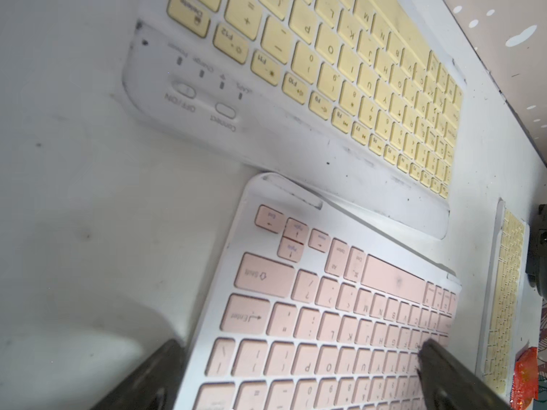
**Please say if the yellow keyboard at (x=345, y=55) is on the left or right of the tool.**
Right, judging by the image.

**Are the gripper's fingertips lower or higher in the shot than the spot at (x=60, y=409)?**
In the shot, the gripper's fingertips appear higher than the spot at (x=60, y=409).

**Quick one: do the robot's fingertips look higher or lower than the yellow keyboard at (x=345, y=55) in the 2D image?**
The robot's fingertips are lower in the 2D image.

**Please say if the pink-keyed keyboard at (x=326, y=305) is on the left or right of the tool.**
Right, judging by the image.

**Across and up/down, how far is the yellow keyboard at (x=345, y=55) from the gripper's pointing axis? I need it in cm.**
Move 2.6 centimeters right and 10.0 centimeters up.

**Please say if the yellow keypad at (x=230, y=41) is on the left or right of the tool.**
Left, judging by the image.

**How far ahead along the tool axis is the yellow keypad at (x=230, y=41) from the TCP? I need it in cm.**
That'd be 5.8 centimeters.

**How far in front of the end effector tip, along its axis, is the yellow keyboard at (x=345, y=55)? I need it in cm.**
I'd say 10.0 centimeters.

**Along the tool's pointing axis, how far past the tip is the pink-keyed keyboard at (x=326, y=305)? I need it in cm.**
4.0 centimeters or so.

